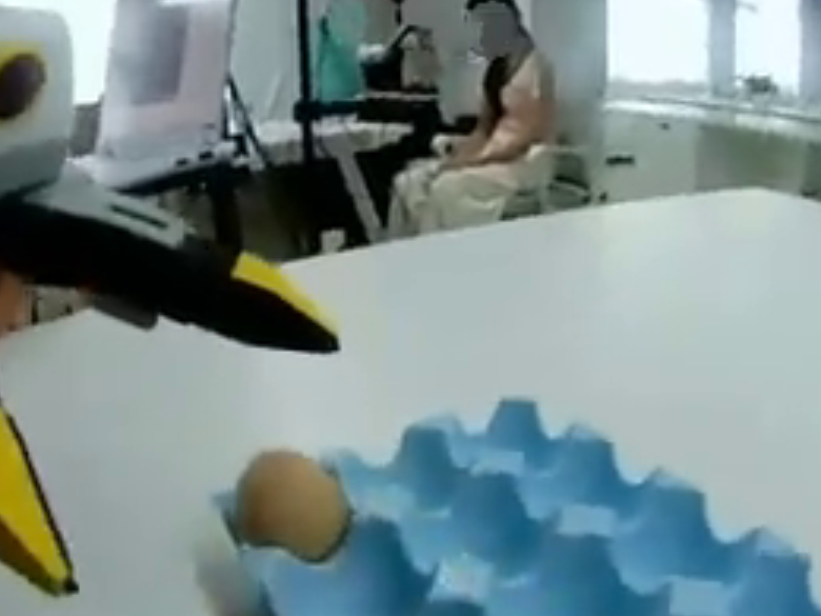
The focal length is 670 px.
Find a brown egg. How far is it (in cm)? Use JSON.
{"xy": [288, 494], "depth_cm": 21.4}
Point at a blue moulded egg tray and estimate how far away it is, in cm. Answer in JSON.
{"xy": [484, 538], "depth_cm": 23.1}
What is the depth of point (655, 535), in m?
0.223
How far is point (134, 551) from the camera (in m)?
0.261
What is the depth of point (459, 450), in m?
0.272
